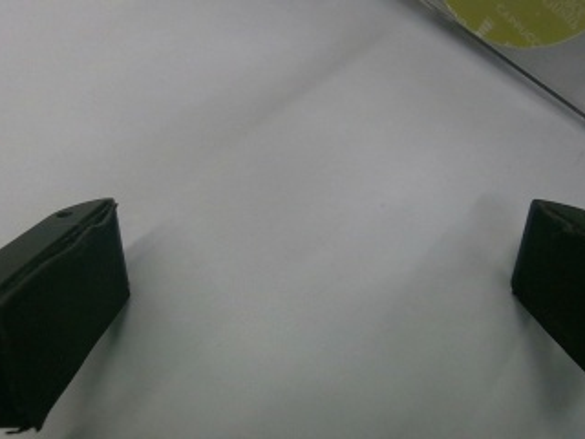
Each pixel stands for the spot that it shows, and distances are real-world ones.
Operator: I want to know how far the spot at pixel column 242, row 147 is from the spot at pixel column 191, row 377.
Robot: Best guess: 6.1 cm.
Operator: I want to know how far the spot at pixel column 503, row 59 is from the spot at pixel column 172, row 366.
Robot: Best guess: 13.1 cm.
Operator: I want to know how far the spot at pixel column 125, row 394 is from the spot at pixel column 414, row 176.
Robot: Best guess: 8.9 cm.
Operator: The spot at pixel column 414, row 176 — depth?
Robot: Maybe 10.8 cm.
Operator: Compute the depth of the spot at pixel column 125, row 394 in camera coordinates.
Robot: Maybe 8.7 cm.
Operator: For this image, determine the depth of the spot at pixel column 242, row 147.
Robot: Its depth is about 11.2 cm.
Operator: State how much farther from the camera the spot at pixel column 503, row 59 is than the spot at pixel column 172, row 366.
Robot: My estimate is 3.5 cm.
